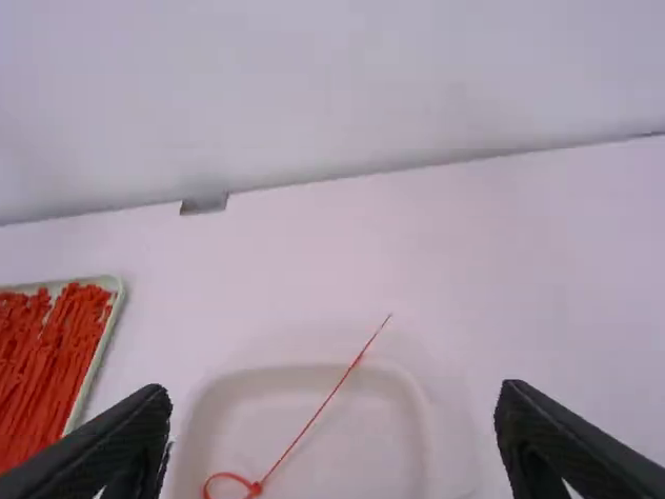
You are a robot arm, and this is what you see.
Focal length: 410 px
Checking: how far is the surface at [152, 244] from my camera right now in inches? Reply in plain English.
The distance from the camera to the surface at [152, 244] comes out to 20 inches.

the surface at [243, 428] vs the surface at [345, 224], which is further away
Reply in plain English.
Of the surface at [243, 428] and the surface at [345, 224], the more remote from the camera is the surface at [345, 224].

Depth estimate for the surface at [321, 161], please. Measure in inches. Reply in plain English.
The camera is separated from the surface at [321, 161] by 21 inches.

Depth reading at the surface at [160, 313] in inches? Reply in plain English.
The range from the camera to the surface at [160, 313] is 17 inches.

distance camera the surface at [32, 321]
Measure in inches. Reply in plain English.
Measured from the camera, the surface at [32, 321] is 18 inches away.

